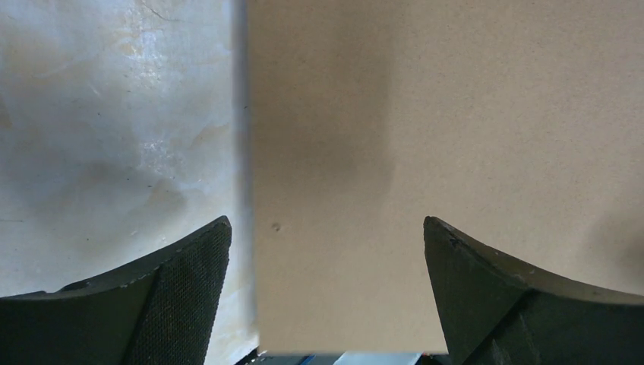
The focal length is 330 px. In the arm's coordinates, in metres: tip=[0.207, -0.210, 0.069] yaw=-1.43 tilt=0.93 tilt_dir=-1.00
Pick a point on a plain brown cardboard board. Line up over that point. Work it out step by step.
Plain brown cardboard board: pixel (448, 109)
Spot straight below the gripper: (285, 203)
Gap right in the image ≈ 0.057 m
Gap up in the image ≈ 0.044 m
Image right, in the arm's axes = (cos(yaw), sin(yaw)) = (cos(-1.43), sin(-1.43)) = (0.140, -0.990)
Image up, in the arm's axes = (-sin(yaw), cos(yaw)) = (0.990, 0.140)
Move = gap right × image right + gap up × image up = 0.057 × (0.140, -0.990) + 0.044 × (0.990, 0.140) = (0.052, -0.050) m
New position = tip + move = (0.207, -0.210) + (0.052, -0.050) = (0.259, -0.260) m
Distance to move = √(0.052² + (-0.050)²) = 0.072 m
Lined up already (within 0.02 m)? 0.072 ≥ 0.02, so no
